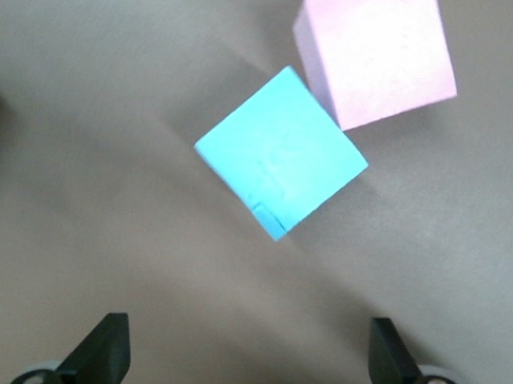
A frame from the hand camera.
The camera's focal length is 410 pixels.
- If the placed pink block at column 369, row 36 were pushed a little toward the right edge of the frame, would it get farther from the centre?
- Yes
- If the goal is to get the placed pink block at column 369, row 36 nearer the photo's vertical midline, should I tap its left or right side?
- Right
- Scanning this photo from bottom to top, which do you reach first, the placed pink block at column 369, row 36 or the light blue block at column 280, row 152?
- The light blue block
